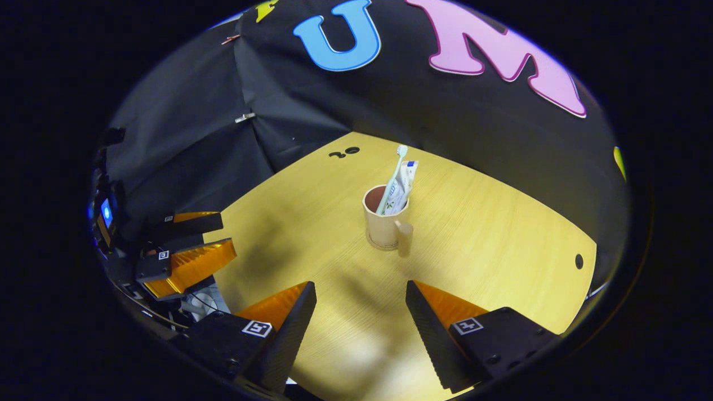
Distance (point column 440, row 221, point column 470, row 178) (centimeters): 21.9
closest between point column 440, row 221 and point column 283, row 158: point column 440, row 221
point column 368, row 288 vs point column 353, row 170 farther: point column 353, row 170
measured depth of point column 322, row 220 (centimeters): 43.4
proximity winner point column 470, row 178 vs point column 461, row 99: point column 461, row 99
3D dist point column 322, row 220 to point column 368, row 288 (centimeters): 21.4
point column 461, row 99 / point column 283, row 158 distance (centimeters): 90.4
